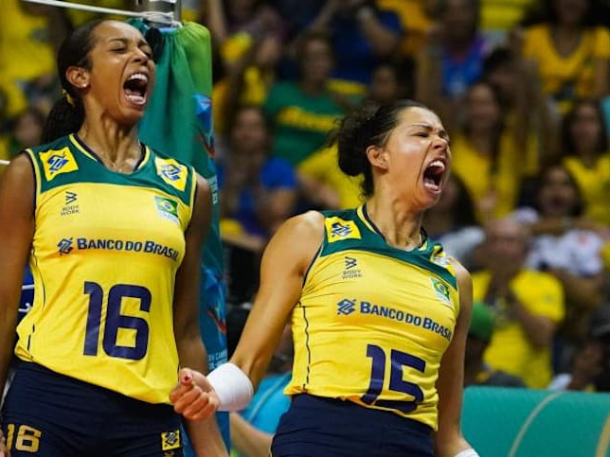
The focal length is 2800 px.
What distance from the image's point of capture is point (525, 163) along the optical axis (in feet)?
64.5

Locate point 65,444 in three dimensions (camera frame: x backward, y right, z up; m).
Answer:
(-7.64, -0.65, -0.59)

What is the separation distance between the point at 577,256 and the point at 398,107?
9.15 m

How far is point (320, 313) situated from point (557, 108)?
485 inches

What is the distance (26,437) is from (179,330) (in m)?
0.85

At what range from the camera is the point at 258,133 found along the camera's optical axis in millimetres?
19185

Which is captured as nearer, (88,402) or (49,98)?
(88,402)

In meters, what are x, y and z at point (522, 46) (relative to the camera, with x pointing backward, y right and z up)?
(-20.46, 1.58, 1.33)

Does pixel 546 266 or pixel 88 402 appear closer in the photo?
pixel 88 402

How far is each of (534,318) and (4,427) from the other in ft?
29.2

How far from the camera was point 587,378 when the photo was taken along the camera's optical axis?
14350mm

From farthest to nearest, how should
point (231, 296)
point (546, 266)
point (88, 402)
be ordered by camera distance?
point (546, 266) > point (231, 296) > point (88, 402)

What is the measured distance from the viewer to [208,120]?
1025cm

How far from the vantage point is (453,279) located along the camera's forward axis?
845 cm

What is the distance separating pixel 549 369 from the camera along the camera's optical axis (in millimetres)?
16522

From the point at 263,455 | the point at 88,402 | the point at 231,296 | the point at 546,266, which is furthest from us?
the point at 546,266

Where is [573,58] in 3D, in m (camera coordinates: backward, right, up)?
(-20.72, 1.98, 1.26)

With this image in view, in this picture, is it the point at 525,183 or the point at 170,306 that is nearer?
the point at 170,306

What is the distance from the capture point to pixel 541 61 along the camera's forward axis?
68.2 feet

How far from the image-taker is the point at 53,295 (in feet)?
25.6

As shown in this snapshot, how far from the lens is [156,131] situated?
1009cm

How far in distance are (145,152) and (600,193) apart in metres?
10.6

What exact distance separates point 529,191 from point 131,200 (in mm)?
11229
